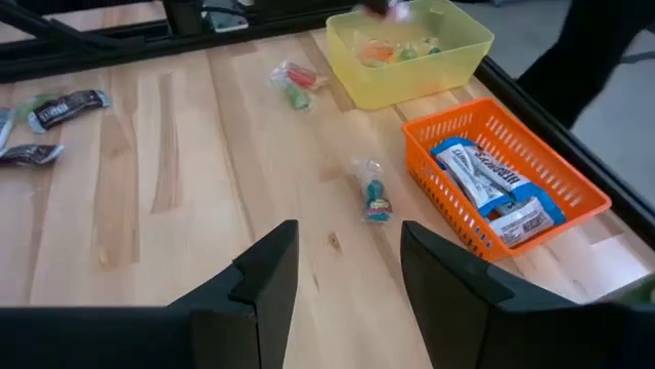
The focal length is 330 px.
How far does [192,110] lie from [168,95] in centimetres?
4.8

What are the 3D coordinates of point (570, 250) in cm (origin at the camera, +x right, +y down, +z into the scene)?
(22.6, 6.2, 30.5)

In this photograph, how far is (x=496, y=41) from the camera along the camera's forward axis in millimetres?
2054

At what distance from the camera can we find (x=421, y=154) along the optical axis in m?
0.31

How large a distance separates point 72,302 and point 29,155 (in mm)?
188

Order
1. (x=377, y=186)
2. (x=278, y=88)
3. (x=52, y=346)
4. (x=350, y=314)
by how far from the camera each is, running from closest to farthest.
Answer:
1. (x=52, y=346)
2. (x=350, y=314)
3. (x=377, y=186)
4. (x=278, y=88)

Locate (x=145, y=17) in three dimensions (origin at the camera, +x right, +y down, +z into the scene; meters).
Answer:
(-0.311, -0.284, 0.570)

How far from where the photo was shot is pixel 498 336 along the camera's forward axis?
58 millimetres

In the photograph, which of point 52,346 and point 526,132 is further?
point 526,132

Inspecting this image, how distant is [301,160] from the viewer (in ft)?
1.22

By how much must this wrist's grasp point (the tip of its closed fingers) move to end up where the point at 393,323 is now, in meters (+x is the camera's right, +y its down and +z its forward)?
(0.043, 0.093, 0.157)

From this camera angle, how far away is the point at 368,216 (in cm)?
32.6

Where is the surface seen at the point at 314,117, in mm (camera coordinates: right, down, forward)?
(-14, -81, 413)

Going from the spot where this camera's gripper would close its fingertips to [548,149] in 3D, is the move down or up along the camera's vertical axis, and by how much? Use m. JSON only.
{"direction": "up", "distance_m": 0.050}

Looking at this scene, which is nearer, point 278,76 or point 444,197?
point 444,197

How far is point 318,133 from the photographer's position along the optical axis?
0.40 meters

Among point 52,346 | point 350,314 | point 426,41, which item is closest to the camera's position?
point 52,346

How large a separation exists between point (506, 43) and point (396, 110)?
2059 millimetres

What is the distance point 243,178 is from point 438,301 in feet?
0.98

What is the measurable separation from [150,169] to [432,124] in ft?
0.99

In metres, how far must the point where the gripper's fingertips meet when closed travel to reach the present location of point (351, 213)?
0.22

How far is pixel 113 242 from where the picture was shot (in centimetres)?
30.7

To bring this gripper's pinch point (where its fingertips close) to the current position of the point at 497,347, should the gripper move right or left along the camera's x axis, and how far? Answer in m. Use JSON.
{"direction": "right", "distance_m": 0.020}

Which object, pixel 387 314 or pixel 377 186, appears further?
pixel 377 186

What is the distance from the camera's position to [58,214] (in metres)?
0.33

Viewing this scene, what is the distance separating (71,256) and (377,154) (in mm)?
314

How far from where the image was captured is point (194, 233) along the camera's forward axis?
0.32 meters
